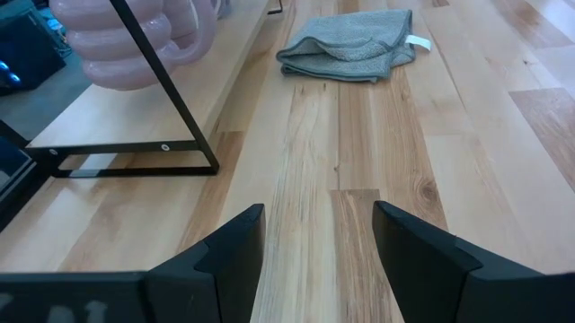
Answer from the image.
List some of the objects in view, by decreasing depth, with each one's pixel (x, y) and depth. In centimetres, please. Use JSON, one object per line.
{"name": "black electronic device", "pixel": [29, 56], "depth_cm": 259.2}
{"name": "gray cloth", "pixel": [356, 47], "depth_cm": 36.6}
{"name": "wooden shelf black frame", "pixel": [51, 157], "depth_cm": 30.7}
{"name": "pink ribbed mug", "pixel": [180, 32], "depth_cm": 27.8}

